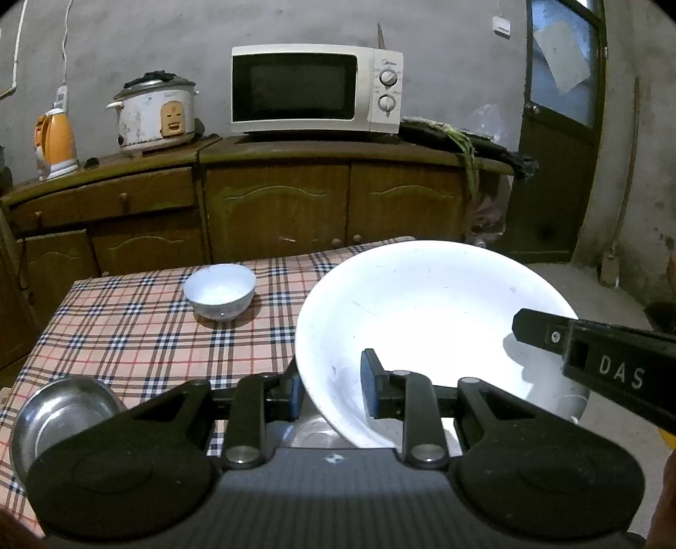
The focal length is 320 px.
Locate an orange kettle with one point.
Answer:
(55, 144)

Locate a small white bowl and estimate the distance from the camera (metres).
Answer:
(220,292), 0.562 metres

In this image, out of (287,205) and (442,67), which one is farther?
(442,67)

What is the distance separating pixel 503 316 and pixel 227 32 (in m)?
1.332

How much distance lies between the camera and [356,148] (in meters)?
0.759

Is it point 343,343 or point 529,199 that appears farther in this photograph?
point 529,199

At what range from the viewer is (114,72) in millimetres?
822

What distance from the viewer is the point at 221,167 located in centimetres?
71.8

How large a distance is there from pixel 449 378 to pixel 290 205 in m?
0.706

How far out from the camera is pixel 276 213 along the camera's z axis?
80.8cm

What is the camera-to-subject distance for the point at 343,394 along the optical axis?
0.142 m

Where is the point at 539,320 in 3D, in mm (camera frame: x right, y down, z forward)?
(107, 18, 140)

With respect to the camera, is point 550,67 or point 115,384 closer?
point 115,384

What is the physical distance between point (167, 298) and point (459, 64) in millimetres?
1431

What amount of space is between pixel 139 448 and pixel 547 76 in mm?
2041

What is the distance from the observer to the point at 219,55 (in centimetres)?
91.4

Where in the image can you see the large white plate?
(427, 334)

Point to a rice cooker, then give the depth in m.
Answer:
(156, 114), 0.722 m

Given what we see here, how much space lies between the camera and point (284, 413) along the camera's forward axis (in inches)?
4.05

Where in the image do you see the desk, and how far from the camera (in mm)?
(140, 334), 486 mm

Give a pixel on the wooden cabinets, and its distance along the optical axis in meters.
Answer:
[279, 211], 0.806 meters

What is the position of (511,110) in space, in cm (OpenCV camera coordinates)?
(86.1, -87.0, 119.2)

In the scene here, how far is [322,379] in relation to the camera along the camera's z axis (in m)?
0.128
